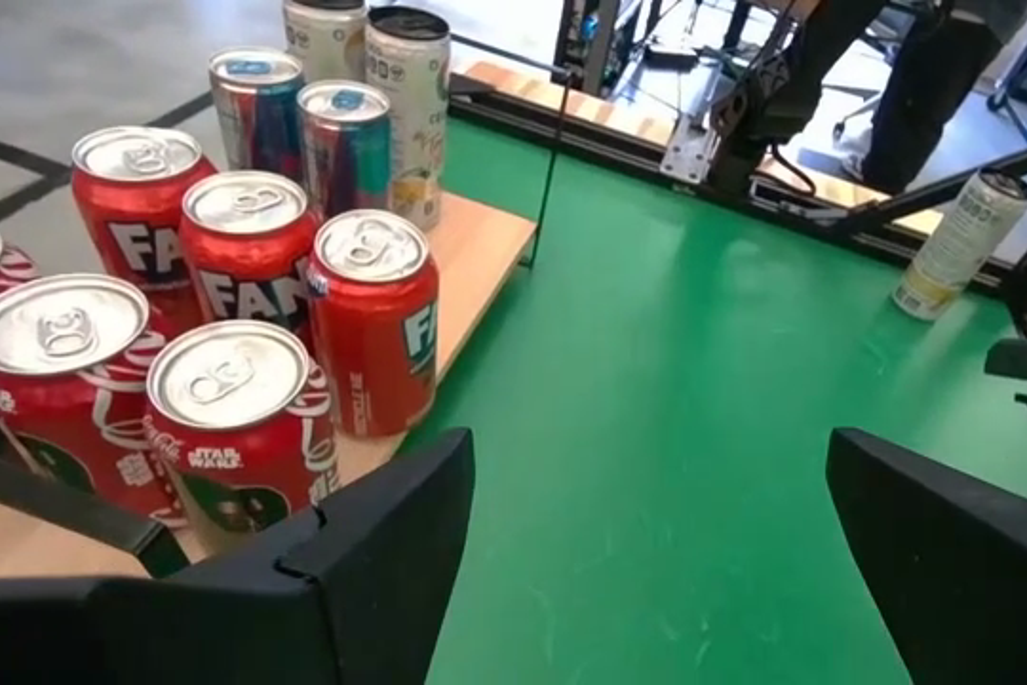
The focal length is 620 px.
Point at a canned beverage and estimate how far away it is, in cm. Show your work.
Location: (371, 273)
Endpoints: (312, 323), (434, 323)
Span in the image = 434 - 312 = 122 px
Real span ≈ 5.8 cm
Distance = focal length × real span / span in the image = 620 × 5.8 / 122 = 29.5 cm
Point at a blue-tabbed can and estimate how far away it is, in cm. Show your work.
Location: (343, 105)
Endpoints: (306, 151), (391, 143)
Span in the image = √((391 - 306)² + (151 - 143)²) = 85 px
Real span ≈ 5.0 cm
Distance = focal length × real span / span in the image = 620 × 5.0 / 85 = 36.5 cm
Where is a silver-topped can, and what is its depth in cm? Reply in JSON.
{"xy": [236, 387], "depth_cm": 22.7}
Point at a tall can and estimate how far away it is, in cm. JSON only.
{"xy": [409, 31], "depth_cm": 41.8}
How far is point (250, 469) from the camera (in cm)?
22.5
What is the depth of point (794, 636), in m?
0.38
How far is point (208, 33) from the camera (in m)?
2.23
